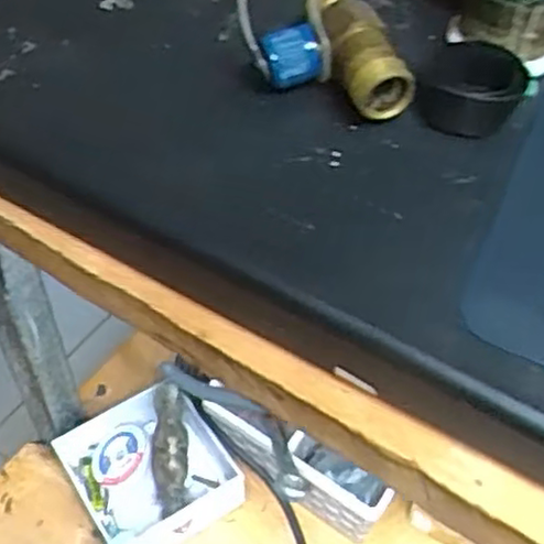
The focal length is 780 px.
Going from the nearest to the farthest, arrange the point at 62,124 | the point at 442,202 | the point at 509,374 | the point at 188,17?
the point at 509,374 < the point at 442,202 < the point at 62,124 < the point at 188,17

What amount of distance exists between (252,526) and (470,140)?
0.430m

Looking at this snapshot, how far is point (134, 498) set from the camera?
0.575 meters

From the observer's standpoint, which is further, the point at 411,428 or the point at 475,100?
the point at 475,100

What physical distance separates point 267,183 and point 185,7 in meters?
0.081

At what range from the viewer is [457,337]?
17.4 centimetres

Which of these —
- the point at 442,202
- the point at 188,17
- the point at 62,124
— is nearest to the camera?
the point at 442,202

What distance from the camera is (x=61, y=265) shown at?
221 millimetres

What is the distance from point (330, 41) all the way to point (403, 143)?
34 mm

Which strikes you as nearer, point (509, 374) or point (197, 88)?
point (509, 374)

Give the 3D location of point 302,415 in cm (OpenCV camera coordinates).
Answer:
(0.8, 3.6, 19.5)

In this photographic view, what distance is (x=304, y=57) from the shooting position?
0.702 ft

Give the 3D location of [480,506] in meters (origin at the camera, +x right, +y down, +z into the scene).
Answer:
(0.047, 0.053, 0.173)

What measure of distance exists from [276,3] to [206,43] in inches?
1.47

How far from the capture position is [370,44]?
20.5cm

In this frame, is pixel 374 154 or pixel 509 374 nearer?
pixel 509 374

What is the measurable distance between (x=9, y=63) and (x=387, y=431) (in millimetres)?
153

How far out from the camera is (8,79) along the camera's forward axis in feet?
0.751

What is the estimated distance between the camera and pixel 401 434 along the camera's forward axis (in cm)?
18.3

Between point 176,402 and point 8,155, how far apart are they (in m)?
0.379

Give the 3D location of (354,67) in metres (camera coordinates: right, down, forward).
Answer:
(0.022, -0.054, 0.206)

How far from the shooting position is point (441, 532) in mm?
550

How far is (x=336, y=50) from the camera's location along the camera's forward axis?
0.212 m
